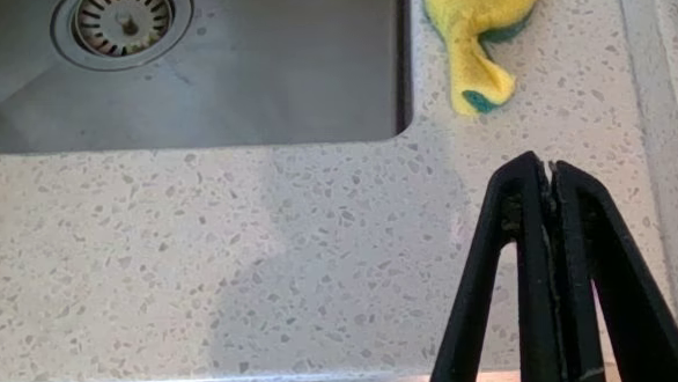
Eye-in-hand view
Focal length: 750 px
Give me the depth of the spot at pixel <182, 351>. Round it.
31 centimeters
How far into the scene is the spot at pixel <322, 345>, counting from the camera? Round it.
30 centimeters
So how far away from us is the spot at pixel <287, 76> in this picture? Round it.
62 centimeters
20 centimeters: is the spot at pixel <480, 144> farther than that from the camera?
yep
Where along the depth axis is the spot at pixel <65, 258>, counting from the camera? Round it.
34 centimeters
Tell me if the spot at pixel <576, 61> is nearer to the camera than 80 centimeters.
yep
